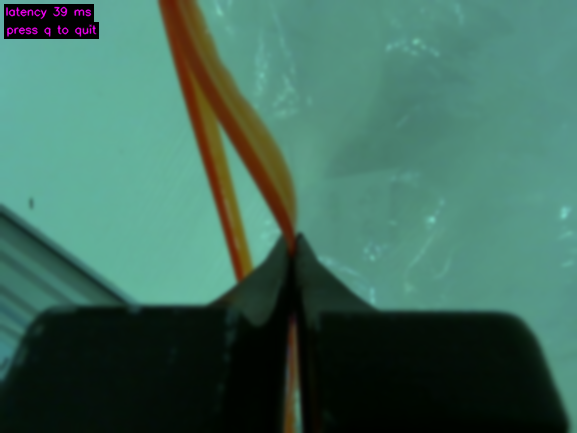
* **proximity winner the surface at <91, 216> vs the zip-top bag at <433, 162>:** the zip-top bag at <433, 162>
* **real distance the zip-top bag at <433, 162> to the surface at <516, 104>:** 2.5 inches
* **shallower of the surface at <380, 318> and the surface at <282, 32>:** the surface at <380, 318>
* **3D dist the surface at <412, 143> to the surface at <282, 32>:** 4.6 inches
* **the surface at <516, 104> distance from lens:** 9.4 inches
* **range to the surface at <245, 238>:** 10.9 inches
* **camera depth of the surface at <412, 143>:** 9.9 inches
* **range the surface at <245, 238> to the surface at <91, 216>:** 5.2 inches
